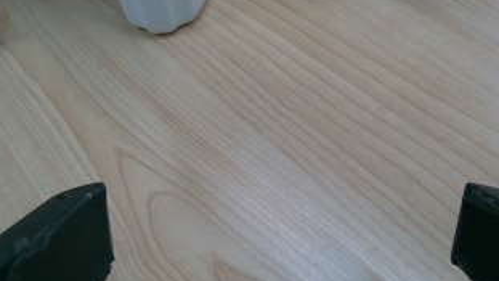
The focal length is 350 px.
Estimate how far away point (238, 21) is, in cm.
20.7
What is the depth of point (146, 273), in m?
0.135
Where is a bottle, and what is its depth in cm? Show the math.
Location: (161, 4)
Edge pixels: (122, 7), (202, 7)
Size in the image = 202 − 122 = 80 px
Real size ≈ 4.5 cm
Distance = focal length × real size ÷ size in the image = 350 × 4.5 ÷ 80 = 19.7 cm
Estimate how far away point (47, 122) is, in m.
0.179
